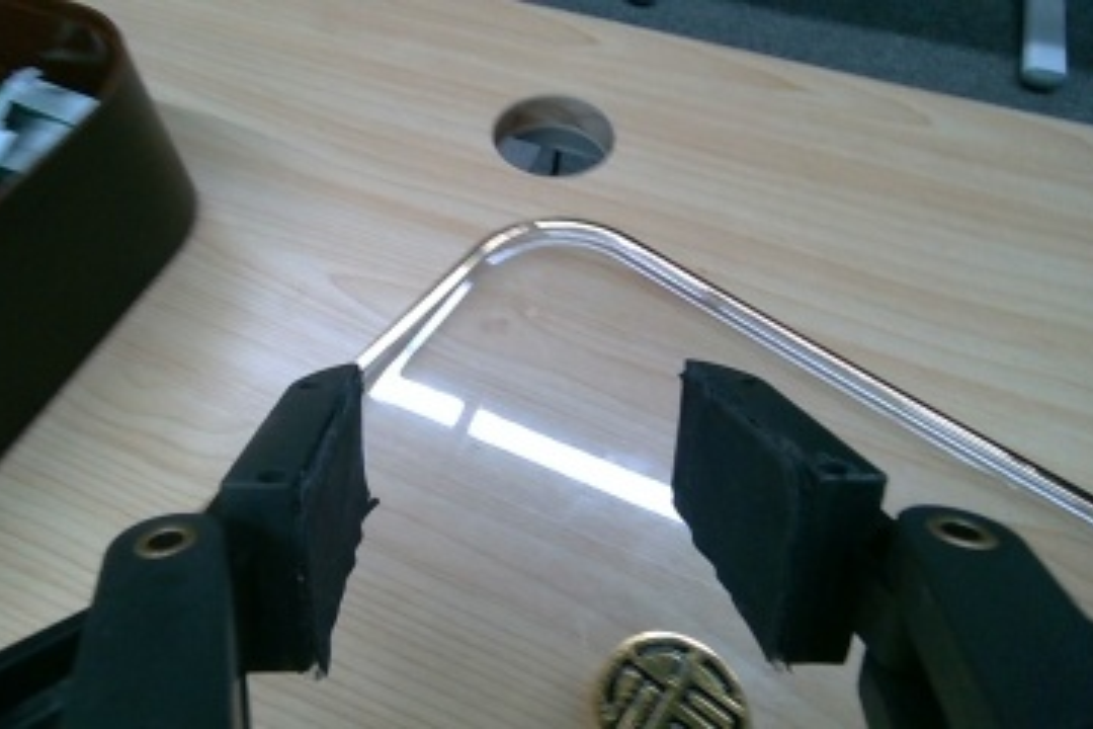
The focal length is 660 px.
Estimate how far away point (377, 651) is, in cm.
17.3
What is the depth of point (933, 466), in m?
0.196
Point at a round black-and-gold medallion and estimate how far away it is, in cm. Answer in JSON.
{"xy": [666, 687], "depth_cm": 16.5}
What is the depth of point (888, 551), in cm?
6.7
